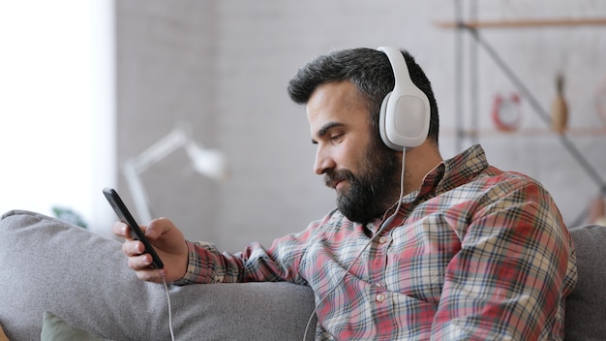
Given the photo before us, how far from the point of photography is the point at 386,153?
1.47 meters

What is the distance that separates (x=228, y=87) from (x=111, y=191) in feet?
9.78

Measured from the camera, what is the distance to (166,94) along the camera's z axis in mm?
3783

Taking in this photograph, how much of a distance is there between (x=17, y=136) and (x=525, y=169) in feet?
7.40

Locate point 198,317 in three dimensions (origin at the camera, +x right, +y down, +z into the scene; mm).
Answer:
(-180, 254, 1405)

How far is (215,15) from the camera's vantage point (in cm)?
419

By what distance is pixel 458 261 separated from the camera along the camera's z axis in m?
1.20

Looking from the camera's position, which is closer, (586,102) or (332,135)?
(332,135)

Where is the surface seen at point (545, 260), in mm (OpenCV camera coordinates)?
(349, 129, 1167)

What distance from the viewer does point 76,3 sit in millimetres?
3184

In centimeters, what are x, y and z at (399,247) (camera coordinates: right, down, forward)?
(16, 13, 133)

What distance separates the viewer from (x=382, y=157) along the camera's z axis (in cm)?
147

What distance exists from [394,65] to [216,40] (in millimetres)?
2854

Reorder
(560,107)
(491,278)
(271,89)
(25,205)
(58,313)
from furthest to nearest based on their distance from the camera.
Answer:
1. (271,89)
2. (560,107)
3. (25,205)
4. (58,313)
5. (491,278)

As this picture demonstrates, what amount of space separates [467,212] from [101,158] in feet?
7.73

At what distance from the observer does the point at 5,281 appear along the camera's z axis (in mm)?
1459

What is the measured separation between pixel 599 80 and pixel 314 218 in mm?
1498

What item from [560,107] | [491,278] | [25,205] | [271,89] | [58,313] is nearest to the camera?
[491,278]

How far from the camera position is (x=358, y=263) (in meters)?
1.40

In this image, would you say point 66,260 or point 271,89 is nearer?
point 66,260

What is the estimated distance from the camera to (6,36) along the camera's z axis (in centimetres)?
281

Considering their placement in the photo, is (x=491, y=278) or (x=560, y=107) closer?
(x=491, y=278)

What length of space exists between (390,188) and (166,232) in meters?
0.41
